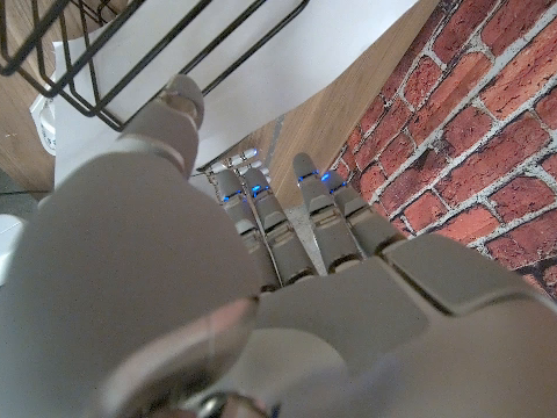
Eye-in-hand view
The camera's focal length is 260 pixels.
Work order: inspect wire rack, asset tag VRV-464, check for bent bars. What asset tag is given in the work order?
VRV-464
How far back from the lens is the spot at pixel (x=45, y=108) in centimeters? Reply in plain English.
The spot at pixel (x=45, y=108) is at a depth of 31.7 centimetres.
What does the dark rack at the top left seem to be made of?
Metal wire
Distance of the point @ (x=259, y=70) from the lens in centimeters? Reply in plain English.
The camera sees the point @ (x=259, y=70) at a depth of 16.4 centimetres.
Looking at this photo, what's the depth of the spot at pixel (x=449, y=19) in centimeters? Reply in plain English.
The depth of the spot at pixel (x=449, y=19) is 46.8 centimetres.
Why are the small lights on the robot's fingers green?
They aren't green; the small lights on the fingers are blue.
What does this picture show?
A grey robotic hand with jointed fingers reaches over a wooden surface with a white sheet and a dark wire rack, beside a red brick-patterned surface.
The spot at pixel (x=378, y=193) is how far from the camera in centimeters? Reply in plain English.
In this image, the depth of the spot at pixel (x=378, y=193) is roughly 68.1 centimetres.
